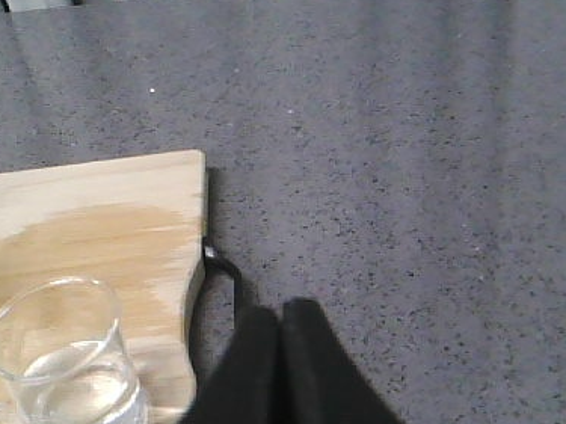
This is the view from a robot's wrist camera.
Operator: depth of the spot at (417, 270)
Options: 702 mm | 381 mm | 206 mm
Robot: 381 mm
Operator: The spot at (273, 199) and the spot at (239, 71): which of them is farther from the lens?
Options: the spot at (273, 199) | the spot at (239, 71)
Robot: the spot at (239, 71)
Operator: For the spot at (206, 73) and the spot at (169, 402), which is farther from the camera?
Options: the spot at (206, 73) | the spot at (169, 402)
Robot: the spot at (206, 73)
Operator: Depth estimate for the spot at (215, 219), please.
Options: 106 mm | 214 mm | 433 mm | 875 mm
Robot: 433 mm
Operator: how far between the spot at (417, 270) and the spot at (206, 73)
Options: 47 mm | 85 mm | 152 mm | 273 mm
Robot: 273 mm
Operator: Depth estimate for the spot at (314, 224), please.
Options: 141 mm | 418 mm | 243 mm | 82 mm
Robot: 418 mm
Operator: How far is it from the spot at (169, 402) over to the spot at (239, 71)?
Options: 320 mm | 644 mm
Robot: 320 mm
